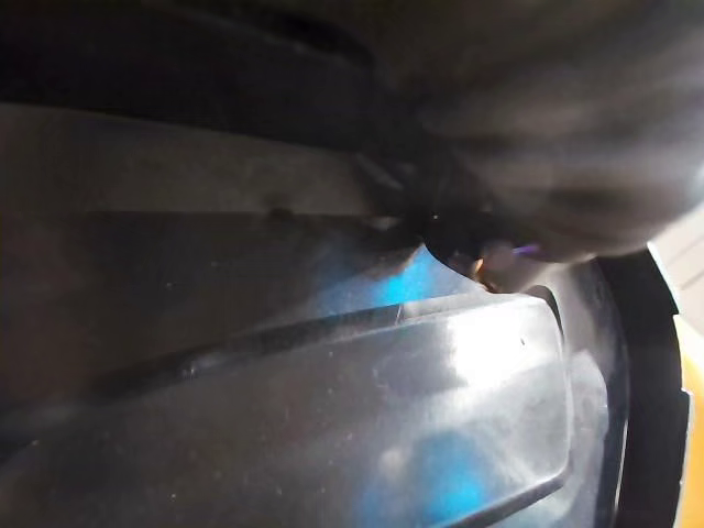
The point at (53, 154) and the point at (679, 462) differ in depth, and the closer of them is the point at (53, 154).
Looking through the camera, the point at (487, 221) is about 3.5 inches away.
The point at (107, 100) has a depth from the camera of 2.9 inches.
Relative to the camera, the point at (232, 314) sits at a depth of 3.3 inches.
